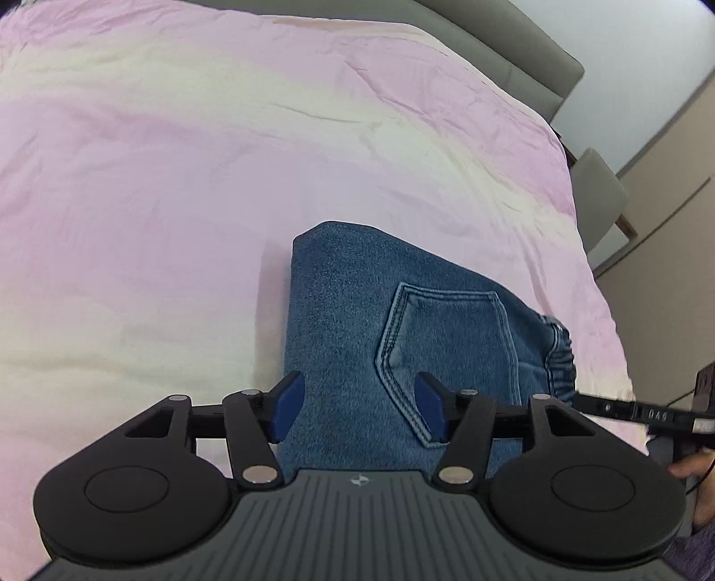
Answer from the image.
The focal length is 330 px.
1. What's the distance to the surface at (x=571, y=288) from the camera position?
I'd say 21.8 inches.
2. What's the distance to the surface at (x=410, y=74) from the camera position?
I'd say 26.0 inches.
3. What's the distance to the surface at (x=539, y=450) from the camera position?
I'd say 2.4 inches.
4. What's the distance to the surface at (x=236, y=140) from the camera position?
I'd say 13.0 inches.
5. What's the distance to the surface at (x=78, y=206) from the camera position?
I'd say 8.0 inches.
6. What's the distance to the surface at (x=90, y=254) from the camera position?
I'd say 7.7 inches.
